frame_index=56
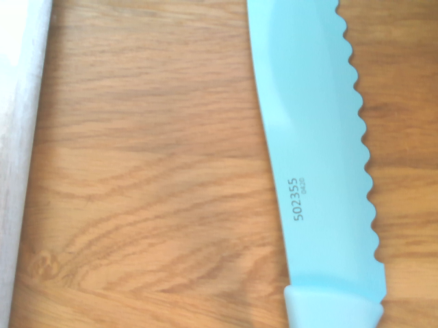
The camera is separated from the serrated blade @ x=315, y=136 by 0.146m.
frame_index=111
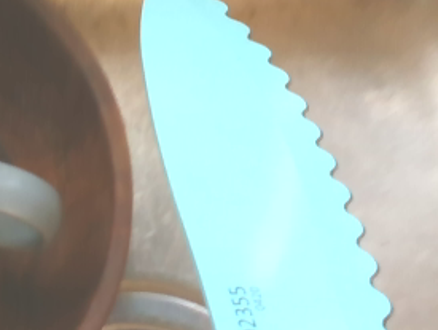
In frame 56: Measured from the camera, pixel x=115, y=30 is 0.152m away.
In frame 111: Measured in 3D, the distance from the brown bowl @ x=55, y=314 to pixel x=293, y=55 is 0.136m.
